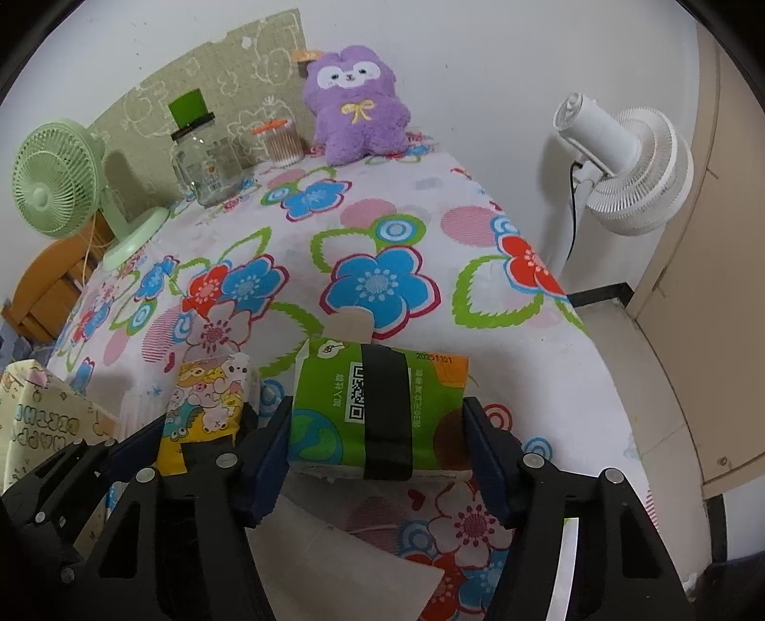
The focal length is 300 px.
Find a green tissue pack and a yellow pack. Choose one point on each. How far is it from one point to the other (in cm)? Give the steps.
Green tissue pack: at (335, 406), depth ≈ 10.2 cm
Yellow pack: at (206, 401), depth ≈ 12.6 cm
Difference in the image plane ≈ 7.2 cm
Depth difference = 12.6 - 10.2 = 2.4 cm
Distance = √(difference in the image plane² + depth difference²) = √(7.2² + 2.4²) = 7.6 cm
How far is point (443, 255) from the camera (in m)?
0.210
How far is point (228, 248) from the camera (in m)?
0.275
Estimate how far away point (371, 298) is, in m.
0.194
